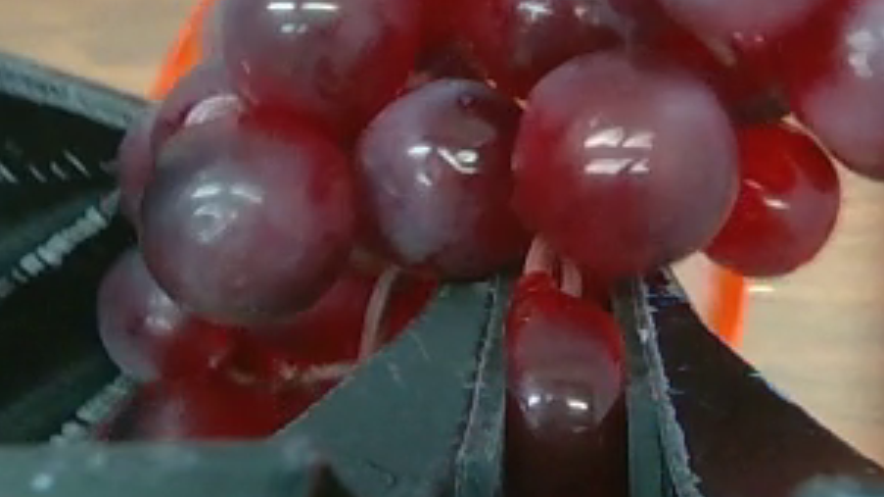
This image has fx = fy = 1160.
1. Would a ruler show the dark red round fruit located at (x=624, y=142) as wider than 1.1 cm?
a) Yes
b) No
a)
